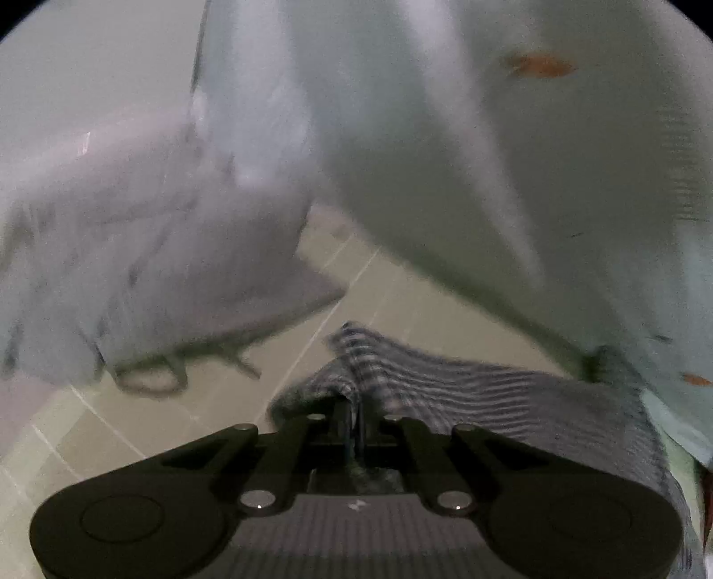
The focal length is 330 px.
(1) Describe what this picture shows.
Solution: A black gripper is at a dark striped piece of fabric, with pale fabrics around it on a beige surface marked with light lines.
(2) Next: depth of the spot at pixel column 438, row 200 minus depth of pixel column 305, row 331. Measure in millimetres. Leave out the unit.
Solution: 57
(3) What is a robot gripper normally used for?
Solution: It is used for grasping and holding objects.
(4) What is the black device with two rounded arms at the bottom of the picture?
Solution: a gripper
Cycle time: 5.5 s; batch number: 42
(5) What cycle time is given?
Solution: 5.5 s
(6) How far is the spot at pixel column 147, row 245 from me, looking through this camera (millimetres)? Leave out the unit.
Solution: 235
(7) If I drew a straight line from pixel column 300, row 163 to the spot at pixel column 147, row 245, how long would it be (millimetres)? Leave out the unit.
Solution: 235
